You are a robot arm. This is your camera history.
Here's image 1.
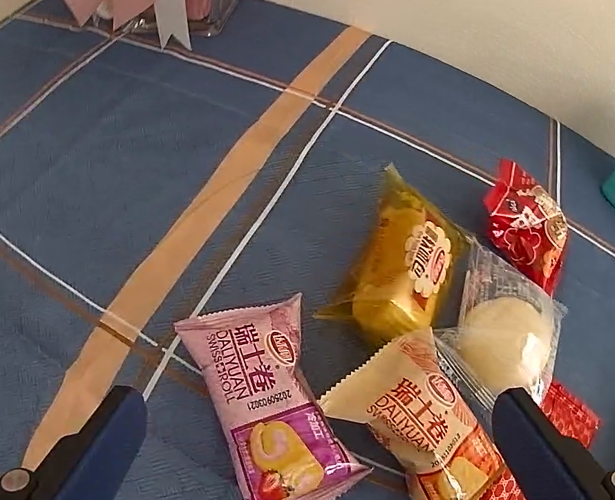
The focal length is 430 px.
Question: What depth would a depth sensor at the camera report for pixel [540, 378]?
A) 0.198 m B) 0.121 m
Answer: A

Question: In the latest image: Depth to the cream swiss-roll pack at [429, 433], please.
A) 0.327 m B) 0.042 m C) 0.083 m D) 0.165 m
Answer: D

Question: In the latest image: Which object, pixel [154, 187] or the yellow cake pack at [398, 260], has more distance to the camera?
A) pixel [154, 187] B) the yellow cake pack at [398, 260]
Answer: A

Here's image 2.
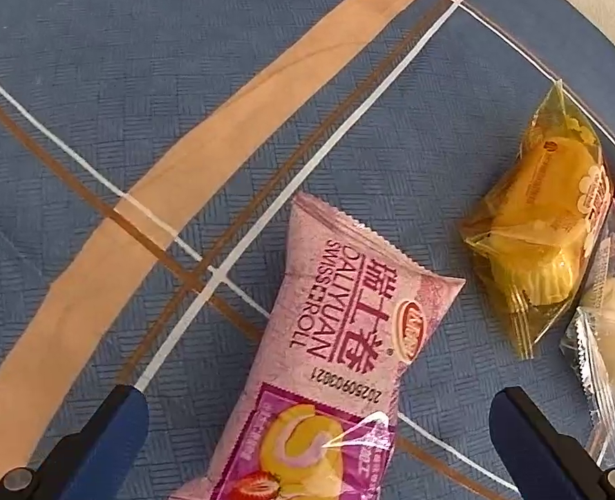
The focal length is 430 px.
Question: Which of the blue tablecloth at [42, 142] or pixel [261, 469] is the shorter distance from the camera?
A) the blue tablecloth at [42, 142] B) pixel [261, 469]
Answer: B

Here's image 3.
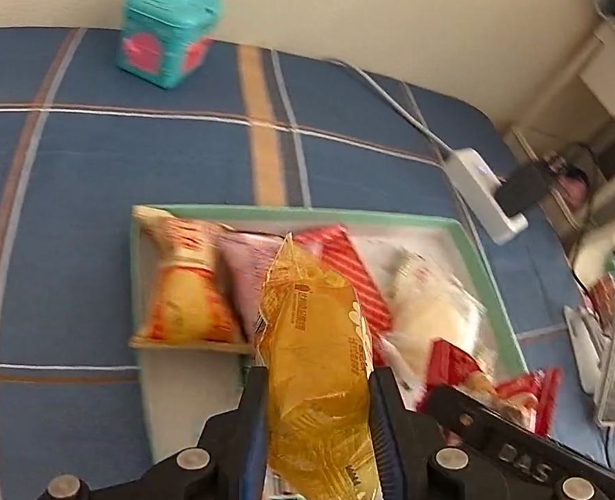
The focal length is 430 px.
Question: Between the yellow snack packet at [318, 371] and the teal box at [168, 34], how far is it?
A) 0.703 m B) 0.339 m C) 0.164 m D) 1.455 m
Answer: B

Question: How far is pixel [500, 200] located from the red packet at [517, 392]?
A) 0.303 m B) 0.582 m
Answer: A

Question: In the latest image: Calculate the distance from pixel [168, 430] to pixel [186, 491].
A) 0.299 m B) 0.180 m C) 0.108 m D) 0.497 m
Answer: B

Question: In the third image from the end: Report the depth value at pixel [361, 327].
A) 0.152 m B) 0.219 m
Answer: B

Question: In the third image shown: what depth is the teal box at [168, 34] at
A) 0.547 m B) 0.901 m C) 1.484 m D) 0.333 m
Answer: D

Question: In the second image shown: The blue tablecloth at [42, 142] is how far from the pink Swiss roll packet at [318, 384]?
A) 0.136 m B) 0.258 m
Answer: A

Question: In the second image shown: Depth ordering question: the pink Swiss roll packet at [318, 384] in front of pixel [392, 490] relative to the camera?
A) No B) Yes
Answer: B

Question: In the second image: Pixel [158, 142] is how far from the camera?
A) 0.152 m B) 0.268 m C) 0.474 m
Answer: A

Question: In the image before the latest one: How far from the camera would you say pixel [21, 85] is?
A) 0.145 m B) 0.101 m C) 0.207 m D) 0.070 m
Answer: A

